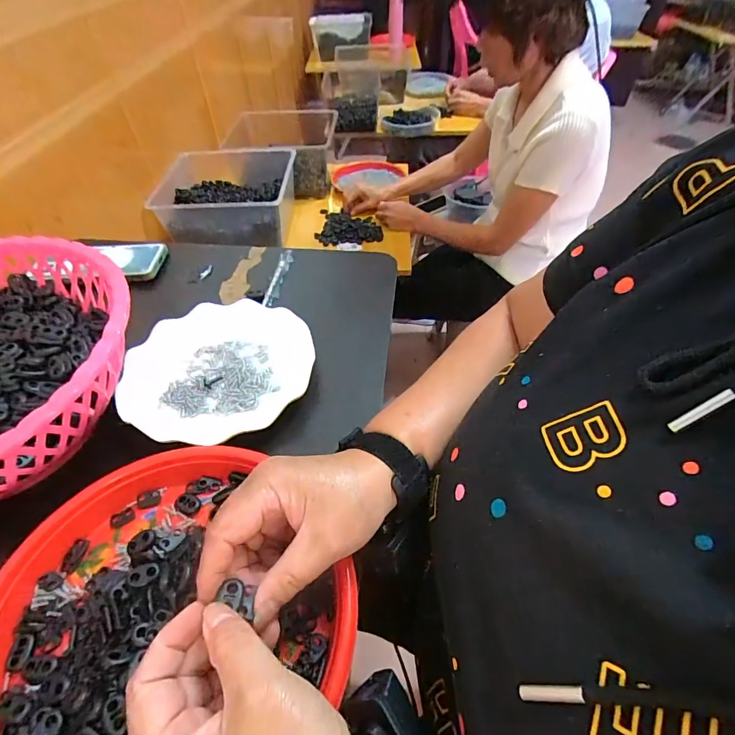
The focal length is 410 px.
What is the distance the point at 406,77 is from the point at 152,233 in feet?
4.11

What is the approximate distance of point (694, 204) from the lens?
21.1 cm

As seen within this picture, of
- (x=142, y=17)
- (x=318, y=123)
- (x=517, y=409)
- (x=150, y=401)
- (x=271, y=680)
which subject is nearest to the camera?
(x=271, y=680)

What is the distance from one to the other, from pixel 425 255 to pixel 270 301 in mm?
570

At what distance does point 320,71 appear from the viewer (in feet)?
7.03

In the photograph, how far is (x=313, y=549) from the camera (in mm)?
223

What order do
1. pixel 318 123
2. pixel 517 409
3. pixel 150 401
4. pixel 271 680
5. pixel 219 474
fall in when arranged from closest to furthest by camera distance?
pixel 271 680, pixel 517 409, pixel 219 474, pixel 150 401, pixel 318 123

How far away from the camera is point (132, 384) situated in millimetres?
396

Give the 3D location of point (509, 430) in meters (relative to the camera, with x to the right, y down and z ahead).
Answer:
(0.078, 0.035, 0.221)

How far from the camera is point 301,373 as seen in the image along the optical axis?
40.0cm

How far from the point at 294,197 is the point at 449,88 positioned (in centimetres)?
91.8

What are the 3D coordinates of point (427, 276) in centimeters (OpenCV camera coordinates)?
(15.3, -22.6, 105.2)

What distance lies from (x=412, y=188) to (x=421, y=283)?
26.2cm

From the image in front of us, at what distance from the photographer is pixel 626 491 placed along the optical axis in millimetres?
173

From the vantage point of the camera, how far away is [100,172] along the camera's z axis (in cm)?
86.9

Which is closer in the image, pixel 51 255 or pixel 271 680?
pixel 271 680

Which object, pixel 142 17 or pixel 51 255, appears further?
pixel 142 17

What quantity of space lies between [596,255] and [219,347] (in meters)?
0.36

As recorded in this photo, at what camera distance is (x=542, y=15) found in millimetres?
703

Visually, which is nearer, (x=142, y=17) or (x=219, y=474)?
(x=219, y=474)

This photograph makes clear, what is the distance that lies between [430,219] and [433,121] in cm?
65.3

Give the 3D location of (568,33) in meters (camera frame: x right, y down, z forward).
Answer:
(0.344, -0.568, 0.738)

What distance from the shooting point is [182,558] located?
0.28 metres
